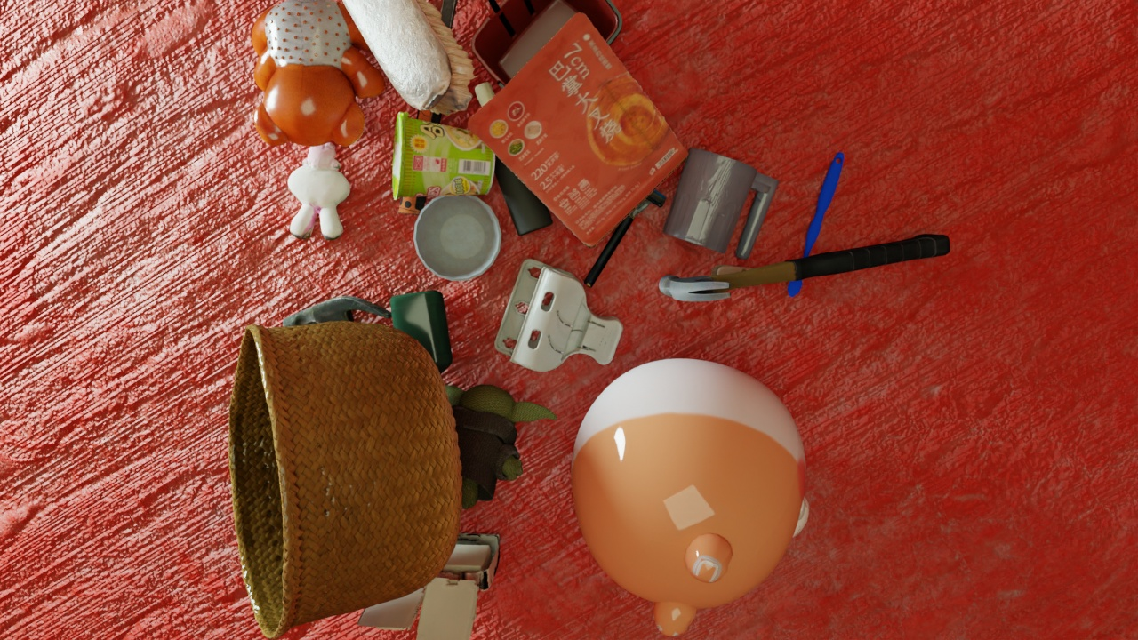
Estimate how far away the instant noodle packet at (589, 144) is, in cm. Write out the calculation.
Edge pixels: (522, 66), (648, 194)
Real size across the view ≈ 19.5 cm
Size in pixels = √((648 − 522)² + (194 − 66)²) = 180 px
Focal length ≈ 820 px
Depth = focal length × real size ÷ size in pixels = 820 × 19.5 ÷ 180 = 88.8 cm
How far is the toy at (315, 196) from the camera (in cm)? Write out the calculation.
Edge pixels: (323, 143), (327, 239)
Real size across the view ≈ 11.7 cm
Size in pixels = √((327 − 323)² + (239 − 143)²) = 96 px
Depth = focal length × real size ÷ size in pixels = 820 × 11.7 ÷ 96 = 99.9 cm
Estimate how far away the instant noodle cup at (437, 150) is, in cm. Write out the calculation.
Edge pixels: (393, 156), (495, 156)
Real size across the view ≈ 11.8 cm
Size in pixels = 495 − 393 = 102 px
Depth = focal length × real size ÷ size in pixels = 820 × 11.8 ÷ 102 = 94.9 cm
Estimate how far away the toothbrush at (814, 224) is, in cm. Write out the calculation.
Edge pixels: (841, 152), (790, 296)
Real size across the view ≈ 18.5 cm
Size in pixels = √((841 − 790)² + (296 − 152)²) = 153 px
Depth = focal length × real size ÷ size in pixels = 820 × 18.5 ÷ 153 = 99.2 cm
